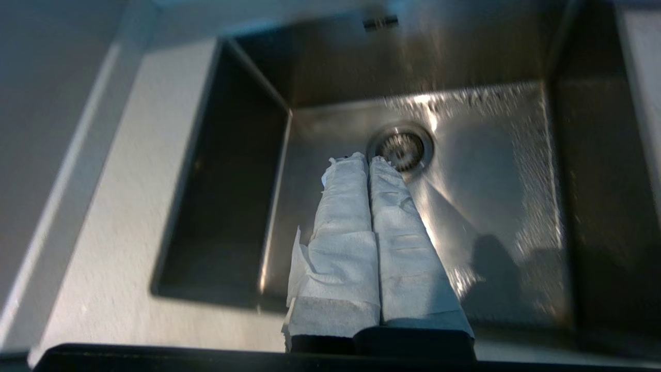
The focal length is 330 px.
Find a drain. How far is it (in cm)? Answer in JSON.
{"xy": [400, 142], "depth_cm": 56.4}
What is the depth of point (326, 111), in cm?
63.9
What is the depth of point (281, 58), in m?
0.547
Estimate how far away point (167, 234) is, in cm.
43.6
